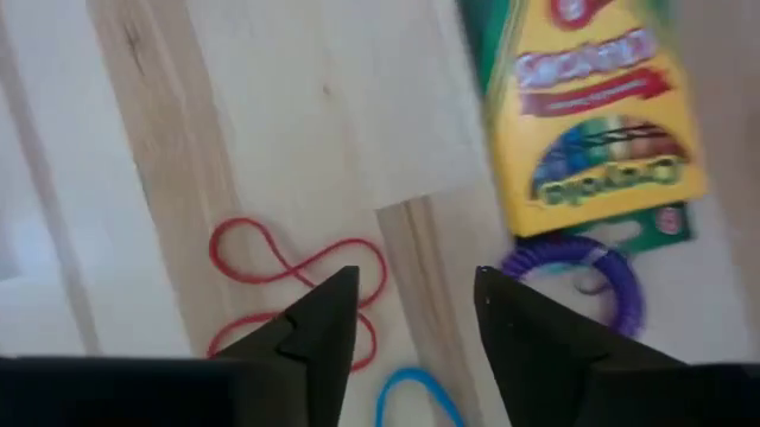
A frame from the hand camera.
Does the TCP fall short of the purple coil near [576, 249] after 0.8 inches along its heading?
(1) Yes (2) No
1
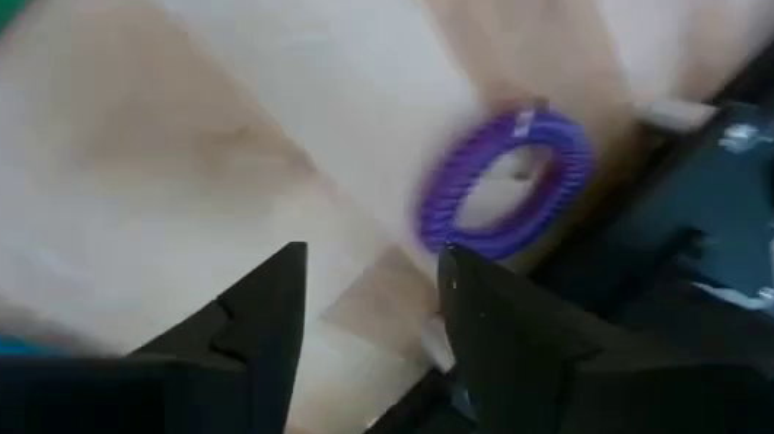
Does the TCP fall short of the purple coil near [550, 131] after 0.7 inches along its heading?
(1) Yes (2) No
1
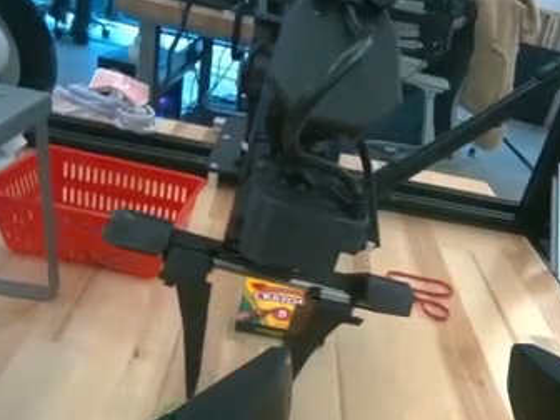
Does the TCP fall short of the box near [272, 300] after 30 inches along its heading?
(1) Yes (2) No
2
